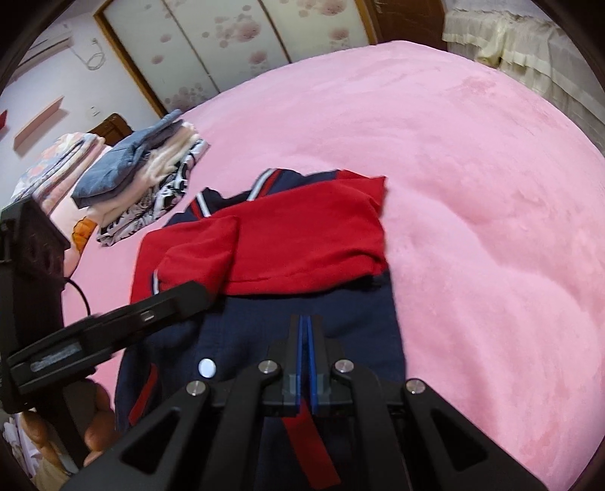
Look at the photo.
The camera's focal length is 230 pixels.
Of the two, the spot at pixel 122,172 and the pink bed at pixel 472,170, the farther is the spot at pixel 122,172.
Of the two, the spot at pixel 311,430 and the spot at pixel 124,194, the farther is the spot at pixel 124,194.
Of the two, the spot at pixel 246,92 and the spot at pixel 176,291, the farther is the spot at pixel 246,92.
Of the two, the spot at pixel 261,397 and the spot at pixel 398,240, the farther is the spot at pixel 398,240.
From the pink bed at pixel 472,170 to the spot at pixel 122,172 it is 53.1 cm.
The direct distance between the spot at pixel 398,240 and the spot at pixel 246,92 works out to 94.3 cm.
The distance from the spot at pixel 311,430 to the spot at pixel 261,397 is 7.5 cm.
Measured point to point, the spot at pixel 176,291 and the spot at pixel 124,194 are 36.0 cm apart.
